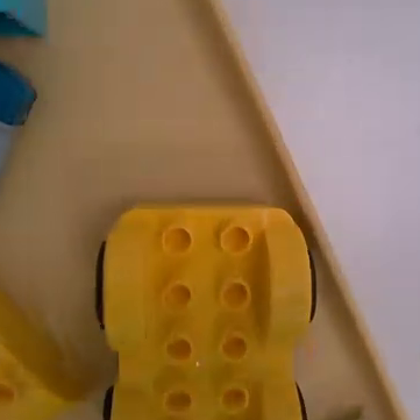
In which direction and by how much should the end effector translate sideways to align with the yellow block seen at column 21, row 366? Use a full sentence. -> To line the gripper up with the yellow block seen at column 21, row 366, it needs to move 5.4cm to the left.
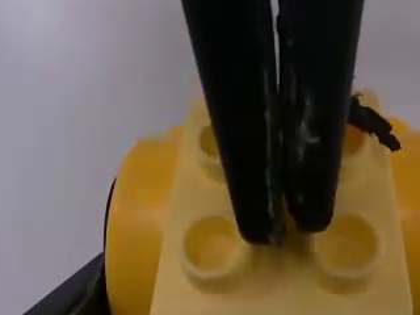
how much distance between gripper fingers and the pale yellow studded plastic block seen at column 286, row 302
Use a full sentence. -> Distance from the claw tips to the pale yellow studded plastic block seen at column 286, row 302 is estimated at 3.4cm.
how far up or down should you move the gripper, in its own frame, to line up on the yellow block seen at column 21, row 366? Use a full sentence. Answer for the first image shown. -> In gripper coordinates, the vertical delta from the gripper's pointing axis to the yellow block seen at column 21, row 366 is 3.0cm down.
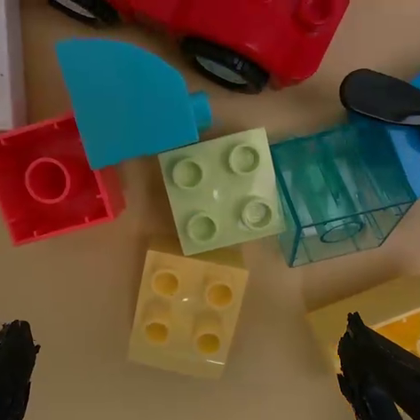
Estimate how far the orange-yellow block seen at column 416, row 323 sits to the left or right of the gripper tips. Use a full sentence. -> With respect to the gripper tips, the lateral displacement of the orange-yellow block seen at column 416, row 323 is 7.1cm to the right.
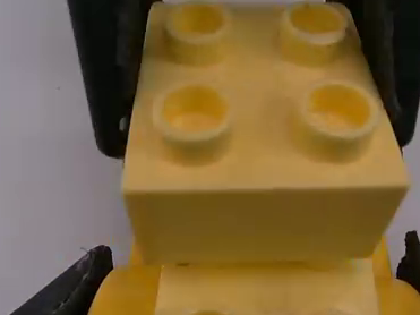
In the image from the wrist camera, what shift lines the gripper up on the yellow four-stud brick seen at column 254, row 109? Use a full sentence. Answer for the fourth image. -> To face the yellow four-stud brick seen at column 254, row 109 head-on, the hand should translate 0.1cm to the right and 4.8cm up.
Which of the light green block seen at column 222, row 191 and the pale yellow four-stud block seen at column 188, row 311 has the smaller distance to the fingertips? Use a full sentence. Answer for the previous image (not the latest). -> Between the pale yellow four-stud block seen at column 188, row 311 and the light green block seen at column 222, row 191, the end-of-arm tool is nearest to the pale yellow four-stud block.
